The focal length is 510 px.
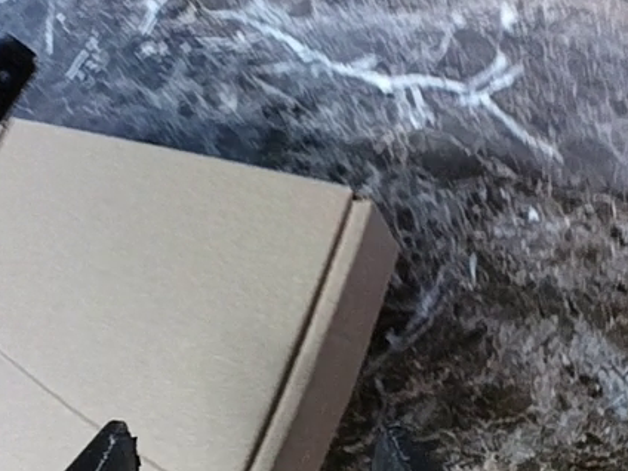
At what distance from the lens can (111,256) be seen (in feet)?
0.51

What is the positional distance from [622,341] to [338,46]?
189 mm

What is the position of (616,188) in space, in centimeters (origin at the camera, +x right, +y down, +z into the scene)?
(12.0, -1.6, 17.6)

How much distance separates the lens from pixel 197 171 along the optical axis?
15.6cm

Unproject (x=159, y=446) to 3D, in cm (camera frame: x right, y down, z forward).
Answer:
(-4.1, 6.0, 12.9)

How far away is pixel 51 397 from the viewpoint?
0.476 ft

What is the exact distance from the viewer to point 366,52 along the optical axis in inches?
9.41

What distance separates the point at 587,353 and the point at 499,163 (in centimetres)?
8.3

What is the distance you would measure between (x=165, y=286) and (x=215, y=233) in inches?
0.86

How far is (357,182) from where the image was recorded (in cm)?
21.9

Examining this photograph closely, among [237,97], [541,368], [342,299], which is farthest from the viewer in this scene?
[237,97]

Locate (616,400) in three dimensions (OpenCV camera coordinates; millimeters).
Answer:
(109, 60, 155)

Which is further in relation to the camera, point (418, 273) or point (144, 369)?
point (418, 273)

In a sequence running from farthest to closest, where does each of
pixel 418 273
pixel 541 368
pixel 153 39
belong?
pixel 153 39
pixel 418 273
pixel 541 368

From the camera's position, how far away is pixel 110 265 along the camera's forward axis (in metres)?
0.15

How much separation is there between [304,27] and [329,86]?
45mm

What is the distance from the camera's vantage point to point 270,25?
27.0cm

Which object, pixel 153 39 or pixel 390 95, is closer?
pixel 390 95

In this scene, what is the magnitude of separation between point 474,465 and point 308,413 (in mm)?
77

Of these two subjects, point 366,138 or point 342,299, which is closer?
point 342,299

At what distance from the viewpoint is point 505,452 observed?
16.4 centimetres

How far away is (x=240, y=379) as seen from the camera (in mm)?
128

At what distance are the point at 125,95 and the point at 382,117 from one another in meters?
0.17
